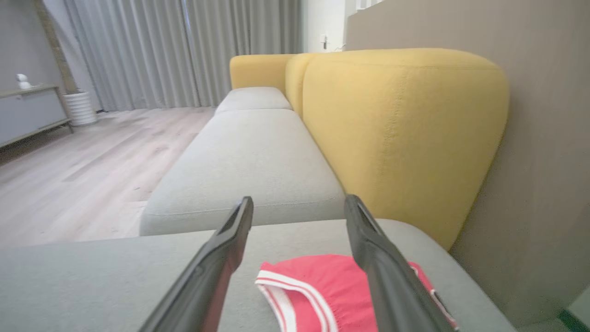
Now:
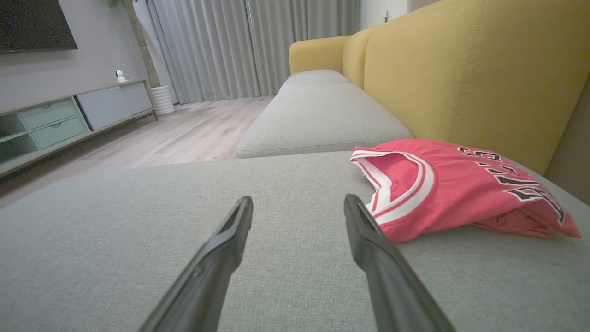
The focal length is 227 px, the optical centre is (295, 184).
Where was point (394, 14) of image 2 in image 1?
[332, 42]
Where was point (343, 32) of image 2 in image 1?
[286, 47]
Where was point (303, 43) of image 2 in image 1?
[245, 57]
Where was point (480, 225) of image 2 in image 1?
out of view
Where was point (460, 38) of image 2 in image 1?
[382, 109]
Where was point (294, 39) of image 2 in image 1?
[236, 49]
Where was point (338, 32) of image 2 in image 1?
[281, 44]
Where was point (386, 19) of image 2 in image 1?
[325, 45]
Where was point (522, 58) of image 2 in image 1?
[440, 134]
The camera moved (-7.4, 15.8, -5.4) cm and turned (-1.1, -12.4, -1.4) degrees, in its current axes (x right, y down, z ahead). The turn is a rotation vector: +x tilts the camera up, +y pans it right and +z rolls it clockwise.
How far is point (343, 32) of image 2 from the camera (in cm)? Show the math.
Match in image 1: (286, 47)
Lens distortion: small
Without the rotation = (286, 47) rotated by (1.1, 12.4, 1.4) degrees = (339, 39)
Parallax in y = 39 - 32 = 7 px, too small to triangulate
Estimated depth: about 318.4 cm
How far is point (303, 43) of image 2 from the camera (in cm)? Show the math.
Match in image 1: (245, 57)
Lens distortion: small
Without the rotation = (245, 57) rotated by (1.1, 12.4, 1.4) degrees = (298, 54)
Parallax in y = 54 - 43 = 11 px
Pixels from centre = 54 - 184 = -130 px
Depth = (focal length * move down - pixels from centre * move ahead) / parallax = (227 * 15.8 - (-130) * (-5.4)) / 11 = (3586.6 - 702) / 11 = 2884.6 / 11 = 262.2 cm
